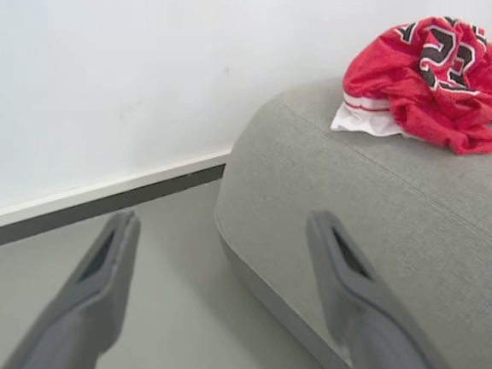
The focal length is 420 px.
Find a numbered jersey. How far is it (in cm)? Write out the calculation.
Position in the image: (430, 68)
Endpoints: (415, 135), (461, 21)
Apparent size = sqrt((461 - 415)^2 + (135 - 21)^2) = 123 px
Real size: about 12.9 cm
Distance = focal length * real size / apparent size = 420 * 12.9 / 123 = 44.0 cm
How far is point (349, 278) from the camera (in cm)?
8.4
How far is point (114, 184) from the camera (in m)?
0.745
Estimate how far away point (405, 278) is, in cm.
40.5
